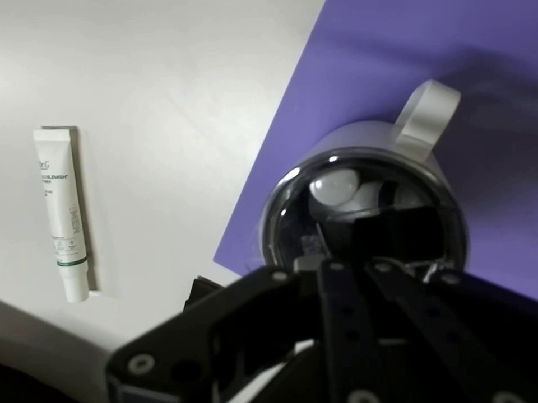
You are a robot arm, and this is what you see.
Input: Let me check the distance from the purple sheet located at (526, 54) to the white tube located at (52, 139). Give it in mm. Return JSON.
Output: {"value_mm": 317}
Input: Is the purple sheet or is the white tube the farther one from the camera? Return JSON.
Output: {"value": "white tube"}
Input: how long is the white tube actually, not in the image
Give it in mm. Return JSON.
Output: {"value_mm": 143}
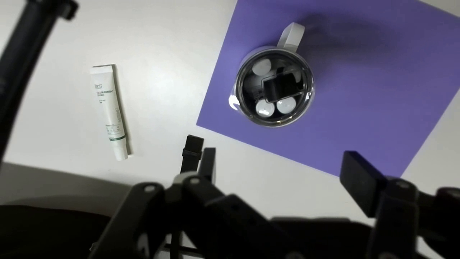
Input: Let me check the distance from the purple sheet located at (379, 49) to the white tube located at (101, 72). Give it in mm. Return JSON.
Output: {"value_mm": 387}
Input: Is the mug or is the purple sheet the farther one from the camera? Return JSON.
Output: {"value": "purple sheet"}
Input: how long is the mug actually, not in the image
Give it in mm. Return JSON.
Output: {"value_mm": 115}
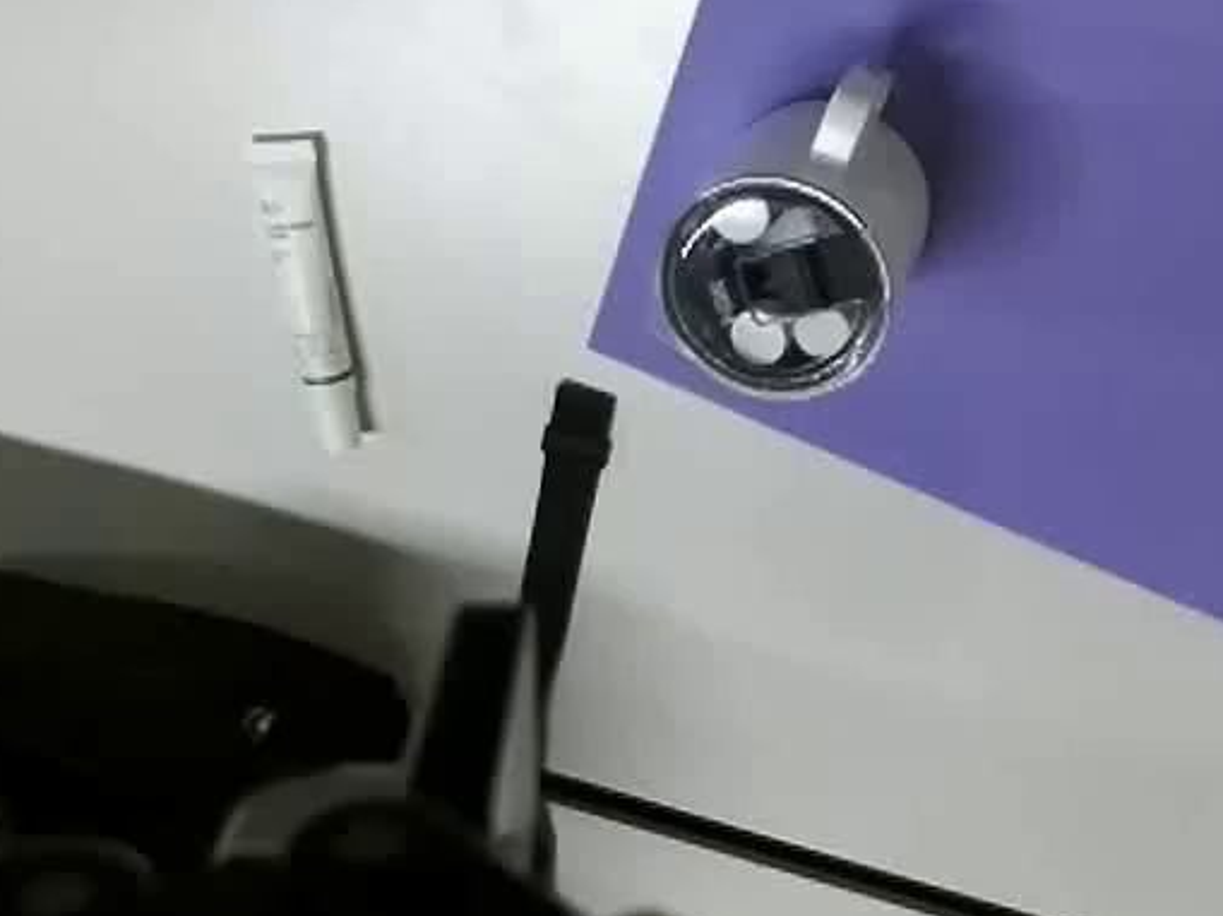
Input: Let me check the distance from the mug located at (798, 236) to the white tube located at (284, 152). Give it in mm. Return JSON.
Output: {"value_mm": 257}
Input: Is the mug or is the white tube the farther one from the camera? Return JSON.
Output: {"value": "white tube"}
